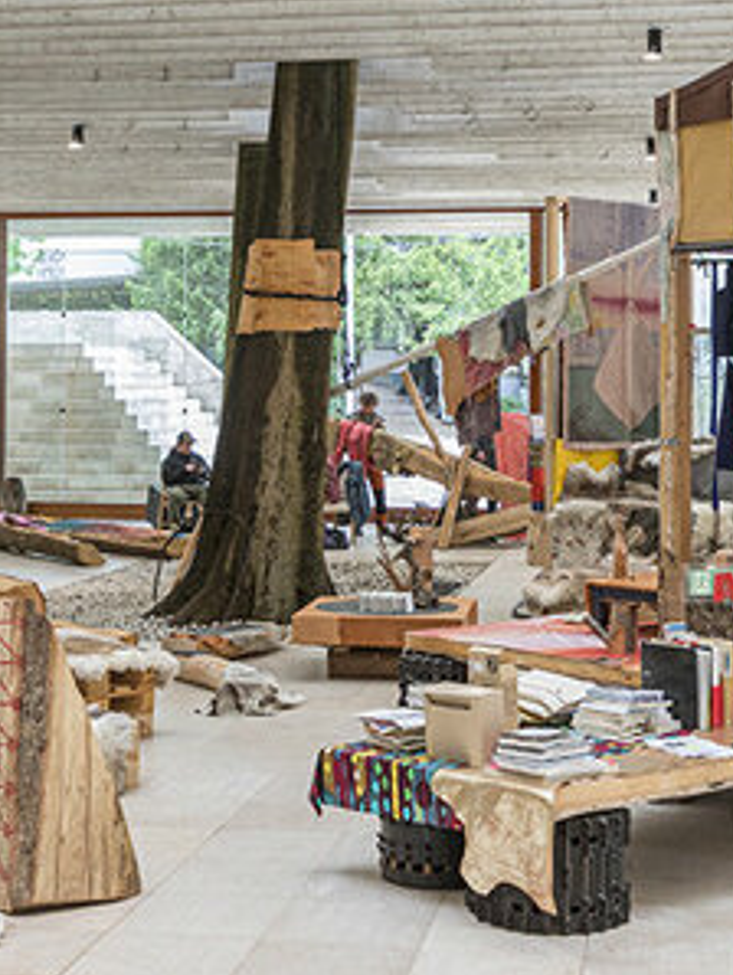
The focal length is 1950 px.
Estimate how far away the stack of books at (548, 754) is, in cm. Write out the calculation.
Edges: (489, 762), (606, 762)
True size ≈ 30.4 cm
Size in the image = 606 - 489 = 117 px
Distance from the camera = focal length · true size / size in the image = 1950 · 30.4 / 117 = 506.7 cm
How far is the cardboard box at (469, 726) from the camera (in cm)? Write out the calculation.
Edges: (468, 684), (468, 767)
True size ≈ 22.4 cm
Size in the image = 767 - 684 = 83 px
Distance from the camera = focal length · true size / size in the image = 1950 · 22.4 / 83 = 526.3 cm
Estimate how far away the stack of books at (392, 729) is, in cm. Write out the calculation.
Edges: (360, 728), (425, 728)
True size ≈ 18.5 cm
Size in the image = 425 - 360 = 65 px
Distance from the camera = focal length · true size / size in the image = 1950 · 18.5 / 65 = 555.0 cm
